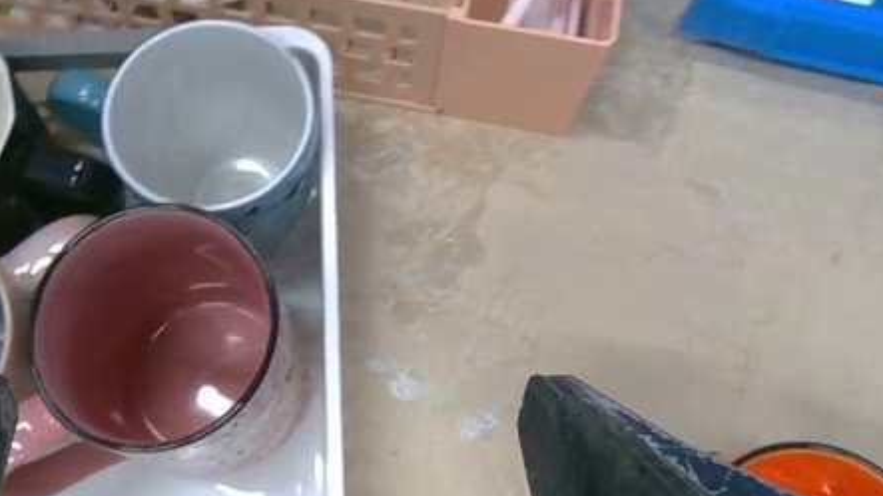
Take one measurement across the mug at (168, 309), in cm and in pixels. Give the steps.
Actual span: about 8.8 cm
Opposite edges: (168, 206), (168, 463)
Span in the image = 463 - 206 = 257 px
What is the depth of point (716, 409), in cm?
39.0
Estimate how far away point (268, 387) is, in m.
0.29
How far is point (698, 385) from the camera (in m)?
0.39
